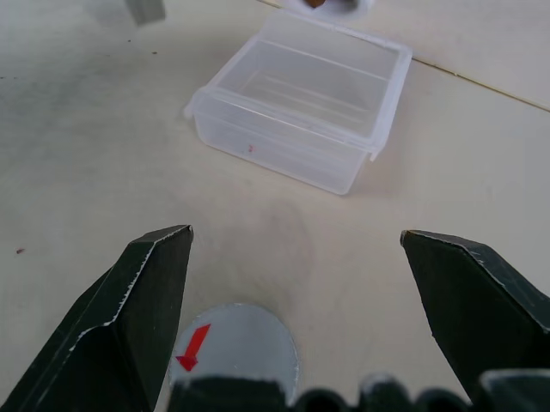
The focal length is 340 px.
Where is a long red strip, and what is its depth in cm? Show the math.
Location: (187, 360)
Endpoints: (182, 366), (208, 330)
Size in the image = √((208 − 182)² + (366 − 330)²) = 44 px
Actual size ≈ 1.7 cm
Distance from the camera = focal length × actual size / size in the image = 340 × 1.7 / 44 = 13.1 cm
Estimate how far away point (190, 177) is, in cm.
19.8
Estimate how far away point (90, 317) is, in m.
0.059
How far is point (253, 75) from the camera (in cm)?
24.5
